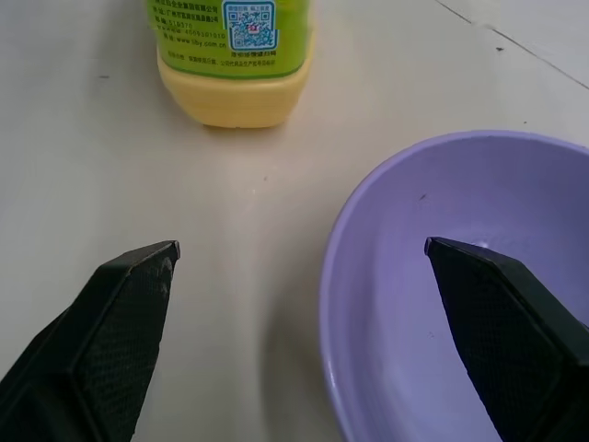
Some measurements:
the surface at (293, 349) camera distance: 124 mm
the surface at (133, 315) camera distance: 73 mm
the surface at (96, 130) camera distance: 171 mm
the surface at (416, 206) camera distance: 128 mm
